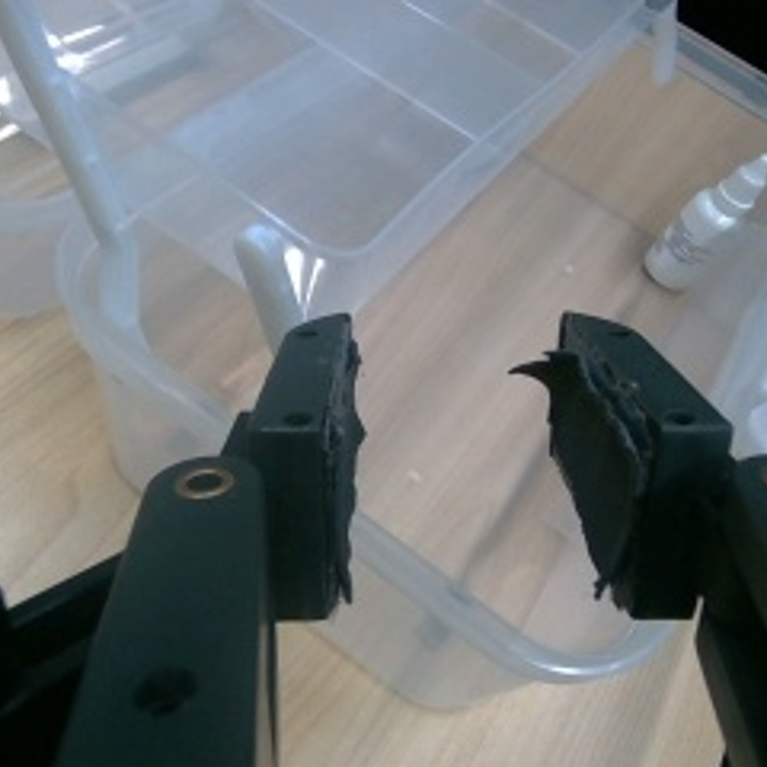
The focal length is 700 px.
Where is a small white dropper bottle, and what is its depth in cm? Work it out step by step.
Pixel: (707, 225)
Edges: (692, 198), (731, 237)
Span in pixels = sqrt((731 - 692)^2 + (237 - 198)^2) = 55 px
Actual span: about 2.8 cm
Depth = focal length * actual span / span in pixels = 700 * 2.8 / 55 = 35.6 cm
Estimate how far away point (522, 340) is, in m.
0.35
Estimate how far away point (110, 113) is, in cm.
15.0
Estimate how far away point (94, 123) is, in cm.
15.3
